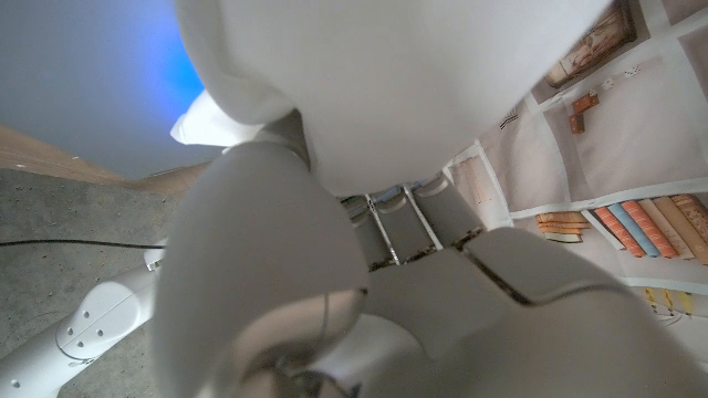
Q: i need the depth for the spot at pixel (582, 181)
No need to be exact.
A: 479 millimeters.
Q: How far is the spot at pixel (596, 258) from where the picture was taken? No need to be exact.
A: 506 millimeters.
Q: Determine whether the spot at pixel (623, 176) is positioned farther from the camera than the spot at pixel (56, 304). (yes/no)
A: No.
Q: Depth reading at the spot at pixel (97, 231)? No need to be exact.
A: 588 millimeters.
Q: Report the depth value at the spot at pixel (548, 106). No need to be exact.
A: 495 millimeters.
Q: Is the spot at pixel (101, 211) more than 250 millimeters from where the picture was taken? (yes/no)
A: Yes.
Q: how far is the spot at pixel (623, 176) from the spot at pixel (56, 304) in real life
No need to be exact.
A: 1160 millimeters.
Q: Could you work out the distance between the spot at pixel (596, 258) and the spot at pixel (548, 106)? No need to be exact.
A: 303 millimeters.
